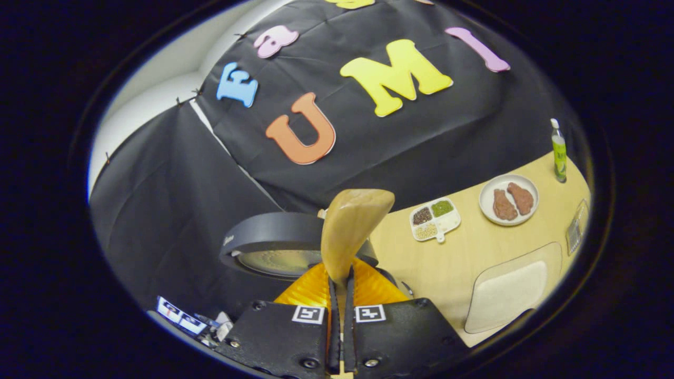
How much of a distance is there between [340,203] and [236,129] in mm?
841

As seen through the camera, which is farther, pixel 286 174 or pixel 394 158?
pixel 286 174

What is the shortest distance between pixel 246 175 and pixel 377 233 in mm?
703

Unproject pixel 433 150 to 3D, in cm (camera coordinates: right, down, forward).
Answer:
(36.8, -18.6, 56.2)

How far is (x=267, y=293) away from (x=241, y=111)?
1396 millimetres

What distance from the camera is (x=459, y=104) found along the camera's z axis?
1.362 feet

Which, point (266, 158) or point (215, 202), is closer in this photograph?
point (266, 158)

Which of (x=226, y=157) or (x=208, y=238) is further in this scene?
(x=208, y=238)

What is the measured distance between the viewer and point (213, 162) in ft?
2.395

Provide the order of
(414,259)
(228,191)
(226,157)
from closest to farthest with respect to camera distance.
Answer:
(414,259) → (226,157) → (228,191)

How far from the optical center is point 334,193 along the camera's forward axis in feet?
2.544

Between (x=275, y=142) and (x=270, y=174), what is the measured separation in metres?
0.177

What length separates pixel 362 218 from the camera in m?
0.086

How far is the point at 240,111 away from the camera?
0.616m

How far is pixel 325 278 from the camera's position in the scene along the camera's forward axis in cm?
10.5

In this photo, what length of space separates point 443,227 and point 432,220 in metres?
0.055

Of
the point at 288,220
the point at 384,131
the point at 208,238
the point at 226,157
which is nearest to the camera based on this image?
the point at 288,220

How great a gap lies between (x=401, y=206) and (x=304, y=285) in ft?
2.383

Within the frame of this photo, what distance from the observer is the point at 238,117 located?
631mm

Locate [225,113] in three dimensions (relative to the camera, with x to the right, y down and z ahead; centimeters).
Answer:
(-57.1, -45.2, 61.4)

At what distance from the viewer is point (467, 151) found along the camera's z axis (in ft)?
1.643

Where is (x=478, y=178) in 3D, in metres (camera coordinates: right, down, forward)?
(0.604, -0.067, 0.536)

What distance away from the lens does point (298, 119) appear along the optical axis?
0.630 m
